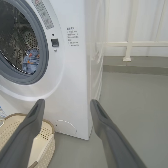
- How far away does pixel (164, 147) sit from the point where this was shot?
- approximately 0.538 m
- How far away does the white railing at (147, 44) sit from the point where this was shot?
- approximately 1.135 m
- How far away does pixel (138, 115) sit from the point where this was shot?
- approximately 0.712 m
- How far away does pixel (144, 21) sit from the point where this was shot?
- approximately 1.084 m
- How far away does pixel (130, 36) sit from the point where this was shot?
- approximately 1.130 m
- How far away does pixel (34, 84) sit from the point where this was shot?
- approximately 0.454 m
